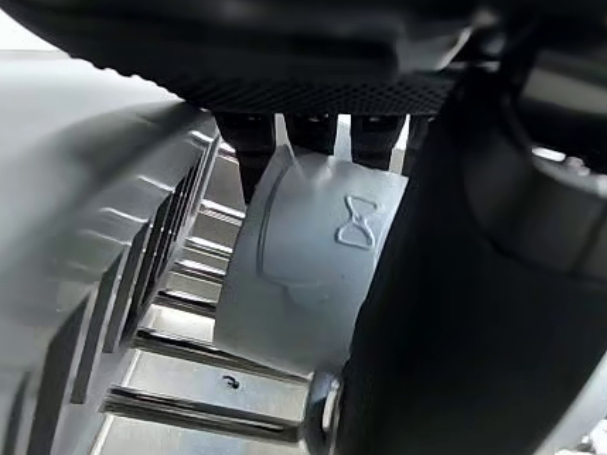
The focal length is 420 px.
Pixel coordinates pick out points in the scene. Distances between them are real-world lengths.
As the crow flies, the point at <398, 236> to the point at <353, 311> is 4.2 centimeters.
Depth comparison of the point at <353, 311> and the point at <13, 267>: the farther is the point at <353, 311>.
Of the point at <333, 359> and the point at <386, 376>, the lower depth value goes to the point at <386, 376>.
The direct distance between the point at <152, 223> and the point at <386, 376> works out to 8.2 centimeters.
The distance from the camera to the point at <152, 223> is 12.1 centimeters.
The distance between the lens and the point at <65, 144> is 10.3 centimeters.
The depth of the point at <398, 236> is 6.4 centimeters.
